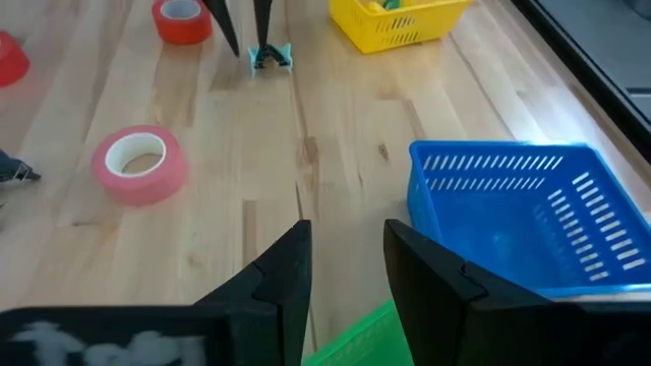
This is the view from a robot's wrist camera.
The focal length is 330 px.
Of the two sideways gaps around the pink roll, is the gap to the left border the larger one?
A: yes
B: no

B: no

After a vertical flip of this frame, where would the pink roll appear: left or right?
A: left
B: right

A: left

